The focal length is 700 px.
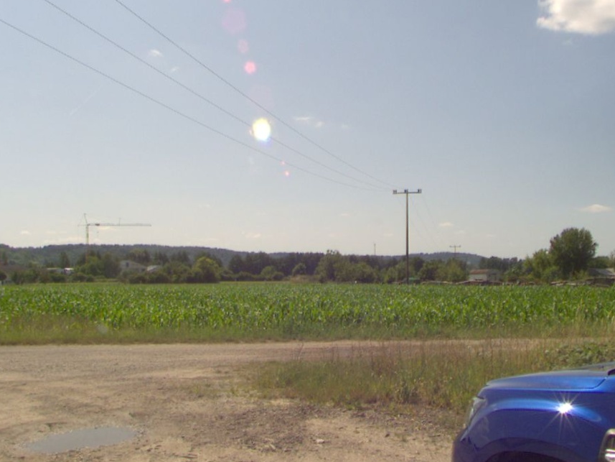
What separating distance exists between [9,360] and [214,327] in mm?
5796

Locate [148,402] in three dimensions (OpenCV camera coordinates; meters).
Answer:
(-2.01, 2.09, 8.81)

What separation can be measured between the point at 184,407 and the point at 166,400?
510 mm

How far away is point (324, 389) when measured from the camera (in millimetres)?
8904

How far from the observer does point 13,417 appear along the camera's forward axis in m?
7.90

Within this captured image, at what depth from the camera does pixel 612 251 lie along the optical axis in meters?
77.2

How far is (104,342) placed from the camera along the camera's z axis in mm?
15834

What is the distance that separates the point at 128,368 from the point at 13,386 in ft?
7.98

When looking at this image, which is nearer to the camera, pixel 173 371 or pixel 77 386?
pixel 77 386

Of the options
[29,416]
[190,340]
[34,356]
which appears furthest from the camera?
[190,340]

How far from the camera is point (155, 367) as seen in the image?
12271 mm

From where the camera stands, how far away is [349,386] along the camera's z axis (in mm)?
8885

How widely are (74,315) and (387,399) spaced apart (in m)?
15.1

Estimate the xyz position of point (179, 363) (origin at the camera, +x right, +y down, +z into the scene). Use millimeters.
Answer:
(-2365, 2342, 12856)

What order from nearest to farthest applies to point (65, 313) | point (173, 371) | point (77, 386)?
point (77, 386) < point (173, 371) < point (65, 313)

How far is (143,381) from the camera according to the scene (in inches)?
413

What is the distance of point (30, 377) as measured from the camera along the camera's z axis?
433 inches

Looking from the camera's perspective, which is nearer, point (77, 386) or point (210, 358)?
point (77, 386)

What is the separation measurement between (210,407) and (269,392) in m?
1.08

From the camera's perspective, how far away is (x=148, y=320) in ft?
61.8

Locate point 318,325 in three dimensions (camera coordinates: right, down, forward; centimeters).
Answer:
(27, 226, 1737)

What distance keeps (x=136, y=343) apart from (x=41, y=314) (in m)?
7.30

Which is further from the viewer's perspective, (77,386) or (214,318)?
(214,318)
